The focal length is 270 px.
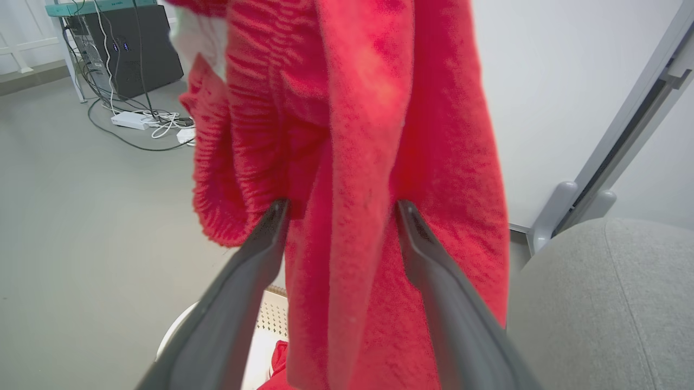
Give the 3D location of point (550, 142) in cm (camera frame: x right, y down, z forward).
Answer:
(43.6, -10.8, 54.7)

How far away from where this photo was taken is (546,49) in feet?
1.52

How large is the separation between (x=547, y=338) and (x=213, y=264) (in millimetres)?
682

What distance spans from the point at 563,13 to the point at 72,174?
1510 mm

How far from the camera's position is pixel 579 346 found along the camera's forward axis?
0.26m

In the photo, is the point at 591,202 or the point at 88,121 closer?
the point at 591,202

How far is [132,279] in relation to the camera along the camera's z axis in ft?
2.06

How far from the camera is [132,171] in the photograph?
0.97 metres

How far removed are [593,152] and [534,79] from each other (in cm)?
20.4

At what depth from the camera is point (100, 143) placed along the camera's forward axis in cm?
112.7

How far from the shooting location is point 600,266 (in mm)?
302

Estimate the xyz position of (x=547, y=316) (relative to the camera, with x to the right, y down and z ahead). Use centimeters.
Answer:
(26.5, 16.1, 33.4)

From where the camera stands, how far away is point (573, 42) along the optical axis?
44.1 cm

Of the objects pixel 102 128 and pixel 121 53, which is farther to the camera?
pixel 121 53

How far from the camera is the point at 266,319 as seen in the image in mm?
496

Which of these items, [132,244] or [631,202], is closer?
[631,202]

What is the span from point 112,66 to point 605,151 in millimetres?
2076

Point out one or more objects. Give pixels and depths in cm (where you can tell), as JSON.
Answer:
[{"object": "black computer case", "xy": [160, 54], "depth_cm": 166.2}, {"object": "hanging cloth", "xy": [368, 136]}, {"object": "grey seat", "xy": [597, 304], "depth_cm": 27.4}, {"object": "cream basket", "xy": [265, 325], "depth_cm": 50.8}]
